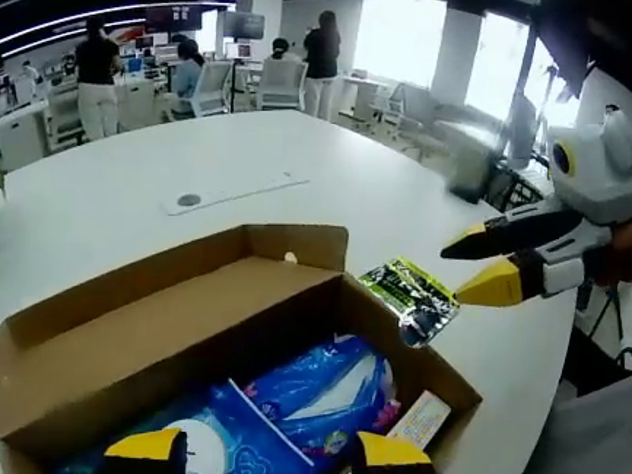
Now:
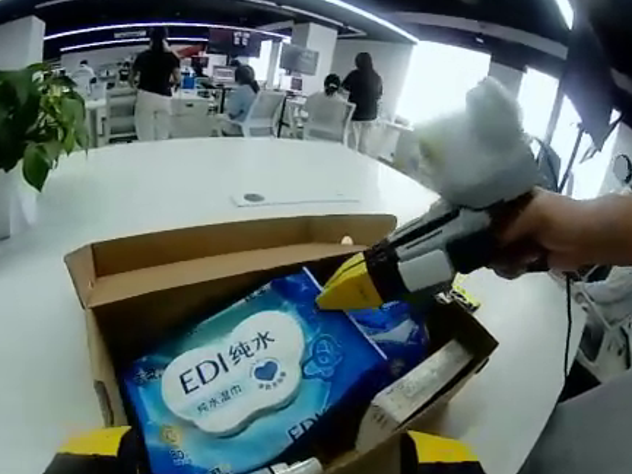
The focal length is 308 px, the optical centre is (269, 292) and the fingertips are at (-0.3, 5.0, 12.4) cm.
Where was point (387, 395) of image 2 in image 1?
out of view
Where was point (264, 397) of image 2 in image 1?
out of view
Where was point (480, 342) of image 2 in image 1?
[460, 393]
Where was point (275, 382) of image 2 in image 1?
out of view
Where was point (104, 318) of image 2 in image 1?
[18, 441]
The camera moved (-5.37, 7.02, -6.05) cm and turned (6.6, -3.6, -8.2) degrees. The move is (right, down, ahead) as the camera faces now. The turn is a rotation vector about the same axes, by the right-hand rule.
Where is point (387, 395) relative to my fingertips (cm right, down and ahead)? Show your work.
Same point in image 1: out of view, so can't triangulate
Depth ≈ 19.3 cm
Right of the camera ≈ 8.1 cm
Down from the camera ≈ 7.1 cm
From the fingertips = (right, down, depth) - fingertips = (8.1, 7.1, 19.3) - (-0.3, 5.0, 12.4) = (8.4, 2.1, 6.9) cm
Would closing now pinch that exact spot? no
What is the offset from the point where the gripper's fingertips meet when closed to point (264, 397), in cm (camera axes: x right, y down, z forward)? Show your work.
Same point in image 1: out of view, so can't triangulate
Depth ≈ 19.7 cm
Right of the camera ≈ -0.3 cm
Down from the camera ≈ 7.0 cm
From the fingertips = (right, down, depth) - fingertips = (-0.3, 7.0, 19.7) - (-0.3, 5.0, 12.4) = (0.0, 2.0, 7.3) cm
Would closing now pinch that exact spot? no
